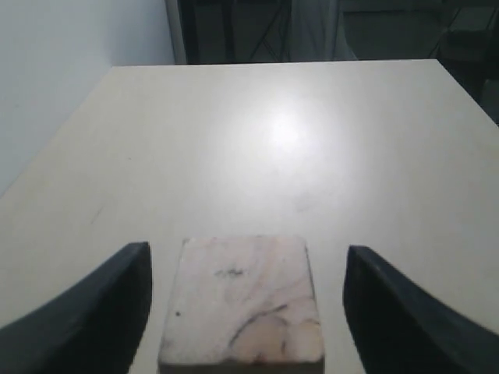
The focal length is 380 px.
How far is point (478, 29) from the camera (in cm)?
202.5
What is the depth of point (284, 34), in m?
2.312
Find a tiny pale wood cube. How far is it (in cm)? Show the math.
Position in the image: (243, 312)
Endpoints: (168, 305), (316, 305)
Apparent span = 316 - 168 = 148 px
True span ~ 3.8 cm
Distance from the camera = focal length * true span / apparent span = 380 * 3.8 / 148 = 9.8 cm
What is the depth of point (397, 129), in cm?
59.8
